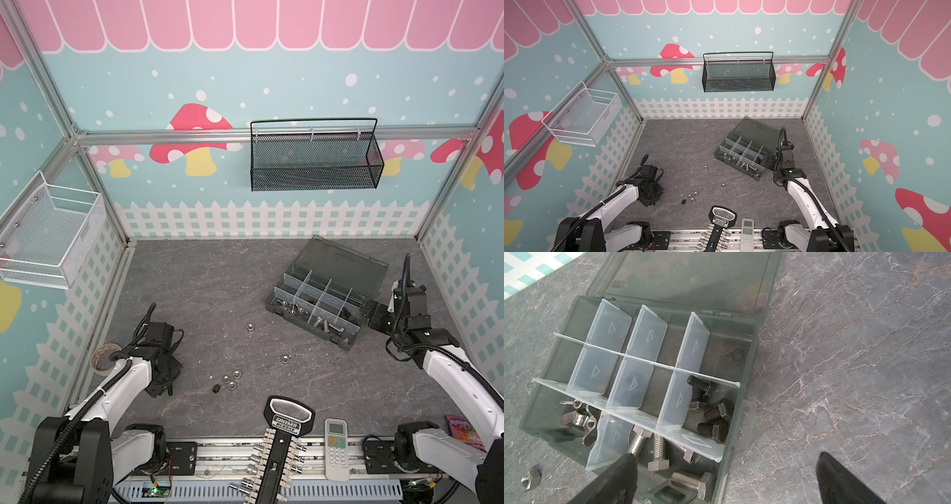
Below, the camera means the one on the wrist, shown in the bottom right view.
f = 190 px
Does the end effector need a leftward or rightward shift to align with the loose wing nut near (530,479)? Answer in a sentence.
Relative to my fingers, the loose wing nut near (530,479) is on my left.
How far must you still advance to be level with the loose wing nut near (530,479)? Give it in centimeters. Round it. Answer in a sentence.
Measured along the approach axis, the fingertips are short of the loose wing nut near (530,479) by 12 cm.
